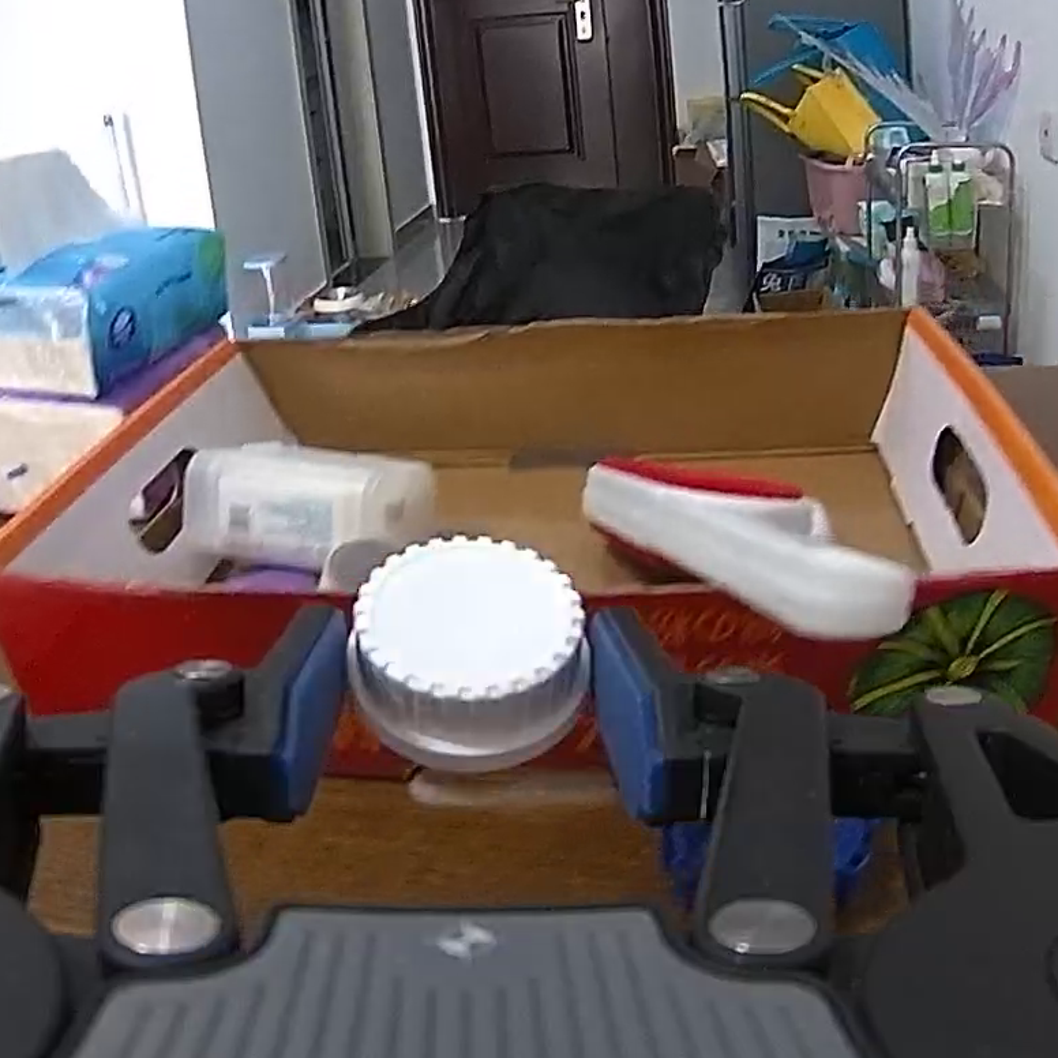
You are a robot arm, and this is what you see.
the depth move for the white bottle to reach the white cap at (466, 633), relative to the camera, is closer
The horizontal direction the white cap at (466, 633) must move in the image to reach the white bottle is left.
